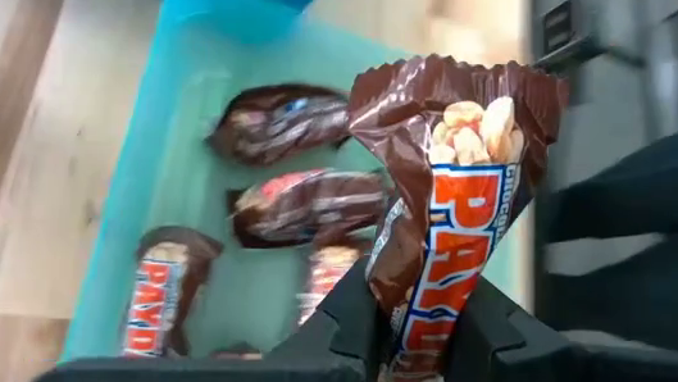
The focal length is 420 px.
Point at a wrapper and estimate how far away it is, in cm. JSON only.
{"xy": [314, 204], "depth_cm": 23.1}
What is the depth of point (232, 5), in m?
0.200
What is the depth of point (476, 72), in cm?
6.5
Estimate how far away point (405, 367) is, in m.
0.088
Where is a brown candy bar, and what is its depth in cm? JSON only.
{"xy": [285, 118], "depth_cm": 22.9}
